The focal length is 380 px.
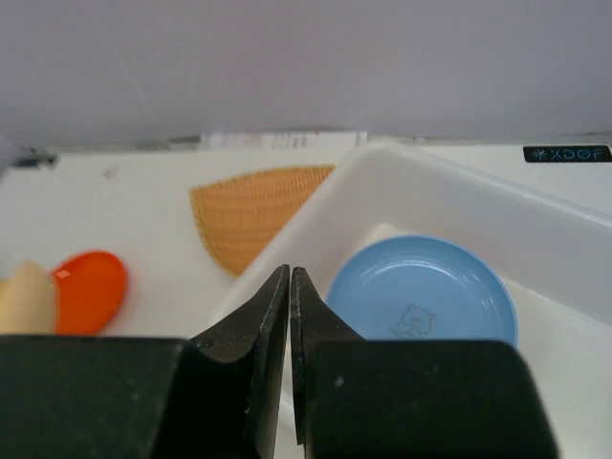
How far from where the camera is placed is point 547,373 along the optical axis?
382 millimetres

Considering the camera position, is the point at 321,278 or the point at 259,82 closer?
the point at 321,278

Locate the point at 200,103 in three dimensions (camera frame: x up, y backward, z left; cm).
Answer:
(23.5, -66.7, 19.0)

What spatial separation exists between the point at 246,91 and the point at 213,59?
70 mm

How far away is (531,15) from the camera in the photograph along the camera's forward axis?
17.83 inches

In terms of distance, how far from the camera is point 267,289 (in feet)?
0.385

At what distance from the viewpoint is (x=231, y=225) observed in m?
0.559

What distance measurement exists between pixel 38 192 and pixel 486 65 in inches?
31.82

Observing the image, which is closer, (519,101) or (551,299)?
(551,299)

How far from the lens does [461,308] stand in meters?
0.407

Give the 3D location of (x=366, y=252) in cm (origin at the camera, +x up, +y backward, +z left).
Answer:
(-2.0, -43.5, -7.0)

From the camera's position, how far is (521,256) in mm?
404

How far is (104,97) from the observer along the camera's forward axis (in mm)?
685

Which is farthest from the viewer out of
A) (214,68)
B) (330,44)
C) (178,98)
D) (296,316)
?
(178,98)

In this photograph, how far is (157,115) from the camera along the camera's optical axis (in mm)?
706

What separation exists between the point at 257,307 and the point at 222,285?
0.437 metres

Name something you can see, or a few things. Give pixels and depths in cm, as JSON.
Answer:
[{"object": "blue plate", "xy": [422, 296], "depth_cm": 42.3}]

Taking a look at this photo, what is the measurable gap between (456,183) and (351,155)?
0.122 meters
